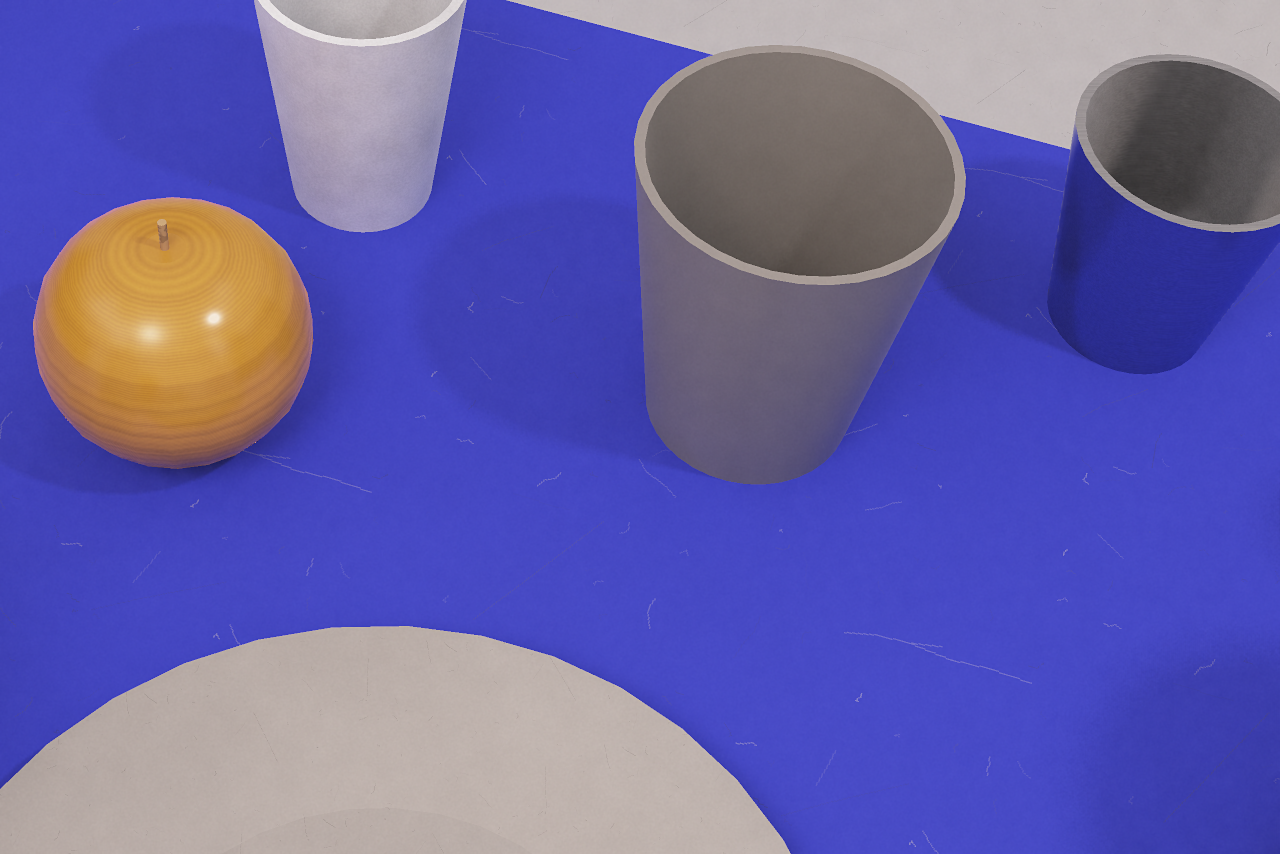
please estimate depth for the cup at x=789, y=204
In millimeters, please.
Approx. 639 mm
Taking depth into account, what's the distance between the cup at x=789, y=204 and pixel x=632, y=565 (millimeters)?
Approx. 121 mm
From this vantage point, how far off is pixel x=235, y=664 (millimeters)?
Approx. 568 mm
